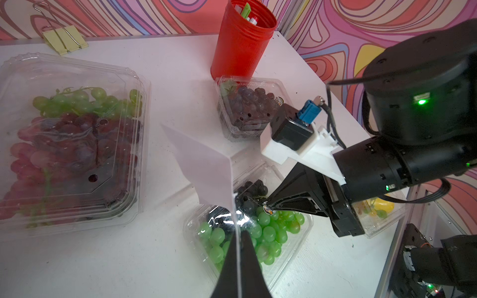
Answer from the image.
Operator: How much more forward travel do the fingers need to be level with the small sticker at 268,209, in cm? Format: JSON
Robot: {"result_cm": 12.5}
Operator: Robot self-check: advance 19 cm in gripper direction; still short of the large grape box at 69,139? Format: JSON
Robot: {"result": false}
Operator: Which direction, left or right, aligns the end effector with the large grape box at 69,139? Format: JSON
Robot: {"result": "left"}
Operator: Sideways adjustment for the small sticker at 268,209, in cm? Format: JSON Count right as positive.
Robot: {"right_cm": 4.5}
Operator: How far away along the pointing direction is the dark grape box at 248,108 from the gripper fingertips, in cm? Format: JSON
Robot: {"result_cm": 25.9}
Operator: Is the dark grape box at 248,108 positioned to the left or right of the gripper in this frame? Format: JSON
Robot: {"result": "right"}
